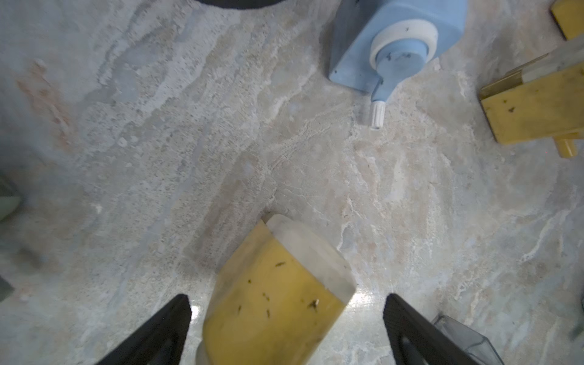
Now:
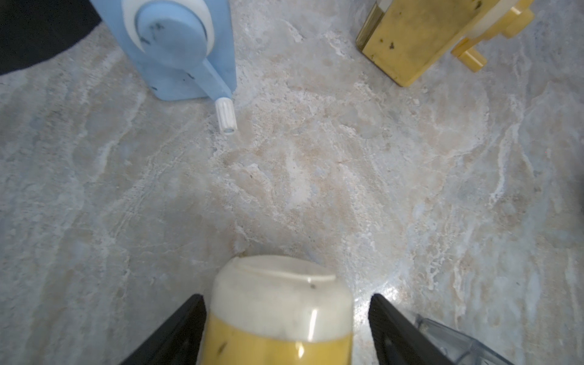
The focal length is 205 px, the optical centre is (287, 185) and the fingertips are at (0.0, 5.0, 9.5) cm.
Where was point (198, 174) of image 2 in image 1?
[334, 148]
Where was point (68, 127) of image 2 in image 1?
[259, 72]
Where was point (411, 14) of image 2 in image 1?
[546, 96]
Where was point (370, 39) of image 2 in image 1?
[494, 95]
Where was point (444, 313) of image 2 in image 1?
[457, 318]
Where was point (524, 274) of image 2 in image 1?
[520, 319]
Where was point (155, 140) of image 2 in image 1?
[313, 109]
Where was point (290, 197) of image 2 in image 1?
[388, 193]
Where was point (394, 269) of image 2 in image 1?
[438, 275]
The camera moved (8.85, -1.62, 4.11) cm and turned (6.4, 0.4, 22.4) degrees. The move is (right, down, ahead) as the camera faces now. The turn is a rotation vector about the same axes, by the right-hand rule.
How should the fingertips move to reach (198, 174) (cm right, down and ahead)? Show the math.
In image 1: (334, 148)
Lens distortion: small
Corrected for the turn = (334, 148) rotated by (-6.4, -0.4, -22.4) degrees = (319, 156)
Parallax in x = 319 − 198 = 121 px
Pixels from centre = 319 − 287 = 32 px
Depth = (focal length × move right − pixels from centre × move ahead) / parallax = (205 × 8.85 − 32 × 4.11) / 121 = (1814.25 − 131.52) / 121 = 1682.73 / 121 = 13.9 cm
Right of the camera = (x − centre x) × depth / focal length = (198 − 287) × 13.9 / 205 = -6.0 cm
Down from the camera = (y − centre y) × depth / focal length = (174 − 185) × 13.9 / 205 = -0.7 cm
Offset = (right, down, depth) − fingertips = (-6.0, -0.7, 13.9) − (0.0, 5.0, 9.5) = (-6.0, -5.7, 4.4) cm
Is that point where the fingertips would close? no
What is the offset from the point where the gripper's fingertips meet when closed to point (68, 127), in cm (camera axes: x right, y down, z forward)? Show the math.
In image 1: (259, 72)
Lens distortion: small
Corrected for the turn = (259, 72) rotated by (-6.4, -0.4, -22.4) degrees = (224, 118)
Parallax in x = 224 − 68 = 156 px
Pixels from centre = 224 − 287 = -63 px
Depth = (focal length × move right − pixels from centre × move ahead) / parallax = (205 × 8.85 − (-63) × 4.11) / 156 = (1814.25 − (-258.93)) / 156 = 2073.18 / 156 = 13.3 cm
Right of the camera ≈ -14.3 cm
Down from the camera ≈ -3.6 cm
Offset = (right, down, depth) − fingertips = (-14.3, -3.6, 13.3) − (0.0, 5.0, 9.5) = (-14.3, -8.6, 3.8) cm
Is that point where the fingertips would close? no
